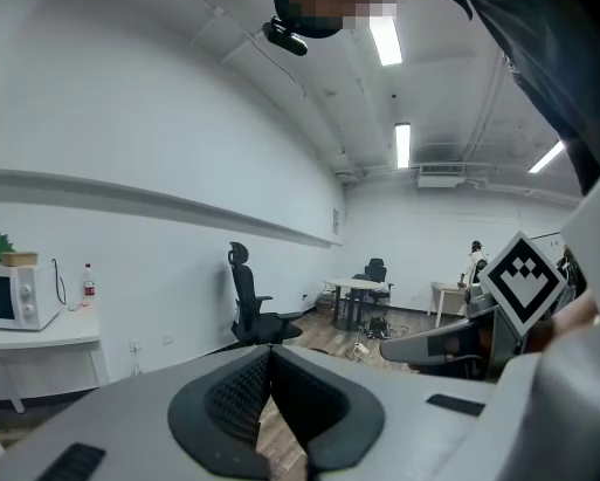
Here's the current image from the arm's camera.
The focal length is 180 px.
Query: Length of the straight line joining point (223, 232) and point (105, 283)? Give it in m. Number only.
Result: 1.058
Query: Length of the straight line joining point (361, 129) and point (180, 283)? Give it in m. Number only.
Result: 3.433
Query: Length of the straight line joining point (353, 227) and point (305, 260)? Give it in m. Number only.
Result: 2.021
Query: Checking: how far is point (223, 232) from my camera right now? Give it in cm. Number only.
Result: 155.9
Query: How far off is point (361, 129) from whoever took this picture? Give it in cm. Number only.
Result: 281.2
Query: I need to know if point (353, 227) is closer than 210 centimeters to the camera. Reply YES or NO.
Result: NO
